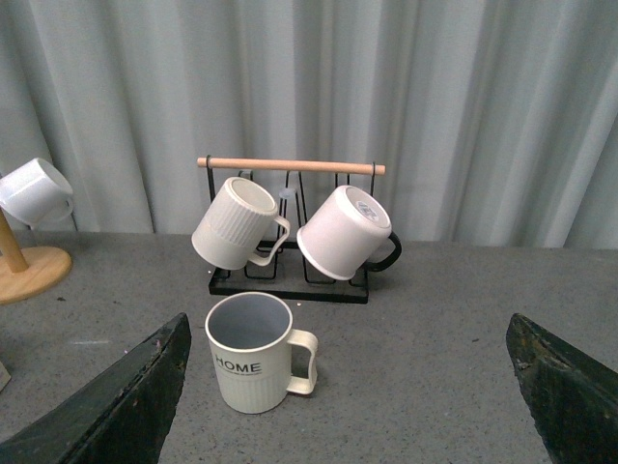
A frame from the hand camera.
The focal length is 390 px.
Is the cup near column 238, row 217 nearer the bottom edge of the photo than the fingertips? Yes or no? No.
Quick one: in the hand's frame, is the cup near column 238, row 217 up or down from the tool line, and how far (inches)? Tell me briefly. Go 5.6 in down.
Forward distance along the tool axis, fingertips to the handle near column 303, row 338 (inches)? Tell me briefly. The handle near column 303, row 338: 7.6 in.
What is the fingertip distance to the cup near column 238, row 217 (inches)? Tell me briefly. About 14.8 in from the cup near column 238, row 217.
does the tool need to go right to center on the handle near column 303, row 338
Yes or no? no
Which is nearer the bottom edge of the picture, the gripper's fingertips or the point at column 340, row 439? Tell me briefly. The point at column 340, row 439 is nearer the bottom of the picture than the gripper's fingertips.
